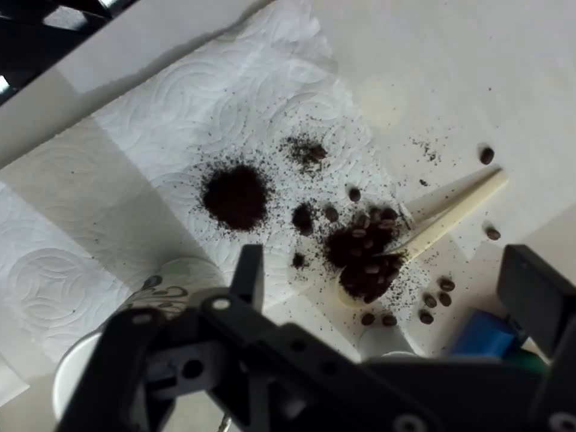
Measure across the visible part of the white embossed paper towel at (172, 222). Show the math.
Actual span ≈ 28.2 cm
Edges: (17, 317), (357, 109)
Span in the image = √((357 − 17)² + (317 − 109)²) = 399 px
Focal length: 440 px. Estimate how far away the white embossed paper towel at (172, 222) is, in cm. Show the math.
Depth = focal length × actual span ÷ span in the image = 440 × 28.2 ÷ 399 = 31.1 cm
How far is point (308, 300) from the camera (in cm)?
32.9
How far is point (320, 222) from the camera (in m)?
0.31
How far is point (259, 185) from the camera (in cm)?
30.0
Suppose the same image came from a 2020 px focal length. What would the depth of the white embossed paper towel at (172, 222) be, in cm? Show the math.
Depth = focal length × actual span ÷ span in the image = 2020 × 28.2 ÷ 399 = 142.8 cm
